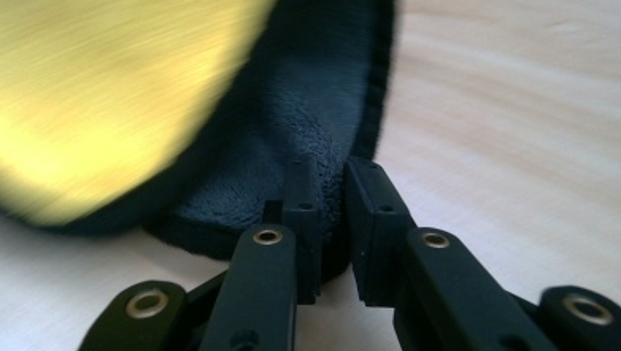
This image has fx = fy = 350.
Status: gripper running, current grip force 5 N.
<question>Give the depth of the point at [300, 118] relative to the camera. Use a full sentence.</question>
<answer>The point at [300, 118] appears at a camera distance of 0.117 m.</answer>
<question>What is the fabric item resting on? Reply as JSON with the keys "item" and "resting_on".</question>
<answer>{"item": "fabric item", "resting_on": "light wood-grain surface"}</answer>
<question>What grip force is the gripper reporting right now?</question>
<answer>The reported grip force is 5 N.</answer>
<question>Depth ordering question: point [591, 121] in front of point [10, 313] relative to the camera?</question>
<answer>No</answer>
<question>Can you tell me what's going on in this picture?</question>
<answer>A black two-fingered gripper is at the edge of a dark, fuzzy piece of fabric with a yellow part folded over it, on a pale wood-grain surface.</answer>
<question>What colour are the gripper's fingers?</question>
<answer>Black</answer>
<question>In terms of depth, which comes first from the camera: point [269, 196] or point [455, 200]? Use a full sentence.</question>
<answer>The nearer to the camera, of point [269, 196] and point [455, 200], is point [269, 196].</answer>
